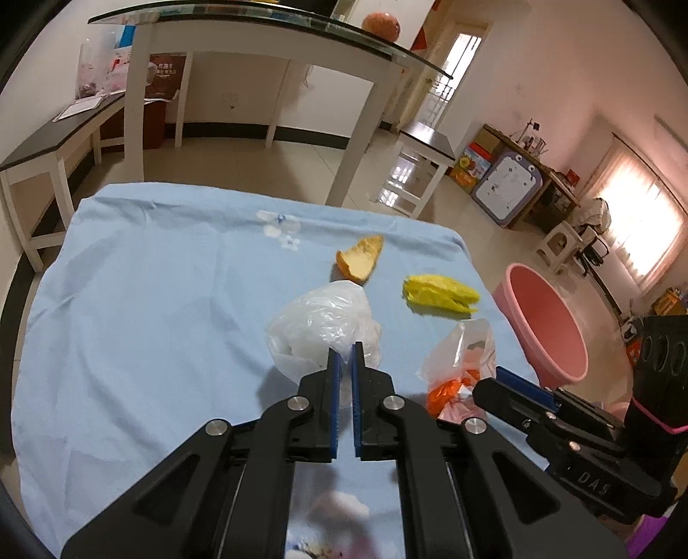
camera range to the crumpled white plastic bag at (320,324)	133 millimetres.
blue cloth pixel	(142,301)
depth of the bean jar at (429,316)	Not in this picture.
